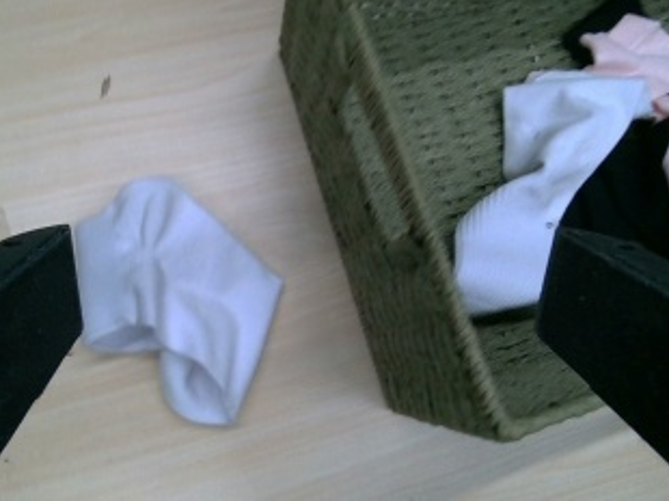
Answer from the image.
Question: How far does the white cloth located at (180, 290) lie from the point of view of this shot?
Answer: The camera is 27.1cm from the white cloth located at (180, 290).

Question: Could a parallel gripper set to 5.1cm close around the white cloth located at (180, 290)?
Answer: no

Question: How long is the white cloth located at (180, 290) in reality?
Answer: Maybe 13.2cm.

